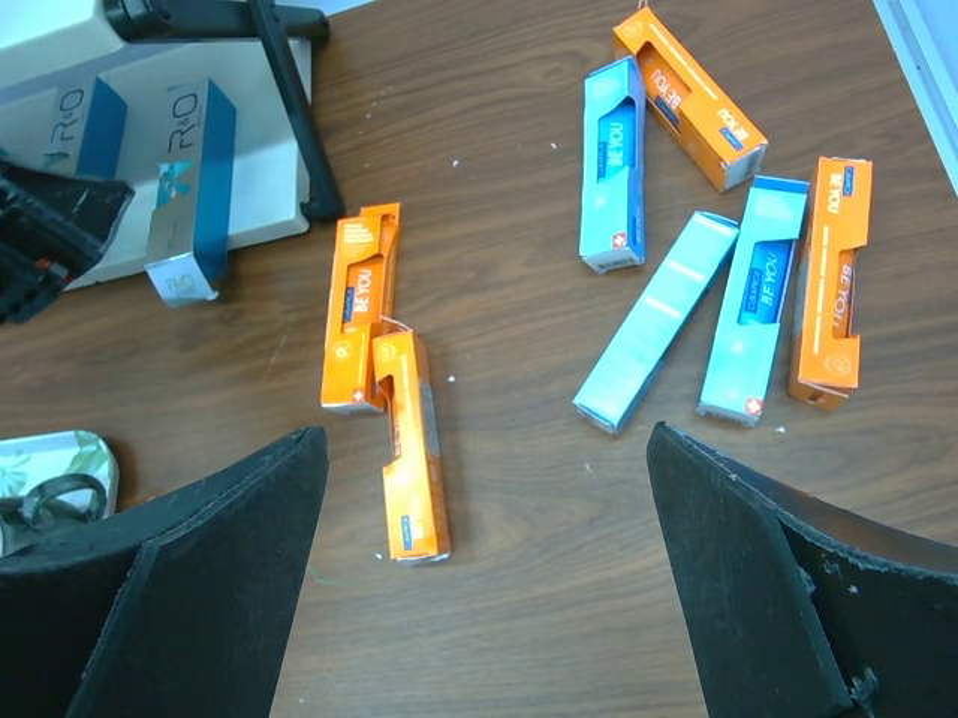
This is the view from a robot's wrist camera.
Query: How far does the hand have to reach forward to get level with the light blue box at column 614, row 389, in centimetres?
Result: 15.1
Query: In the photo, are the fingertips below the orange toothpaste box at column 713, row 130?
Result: Yes.
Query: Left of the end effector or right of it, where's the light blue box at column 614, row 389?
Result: right
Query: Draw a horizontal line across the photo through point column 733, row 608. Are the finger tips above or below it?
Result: Above.
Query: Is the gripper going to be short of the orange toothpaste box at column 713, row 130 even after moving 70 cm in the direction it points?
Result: No.
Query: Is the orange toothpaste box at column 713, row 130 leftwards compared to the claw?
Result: No.
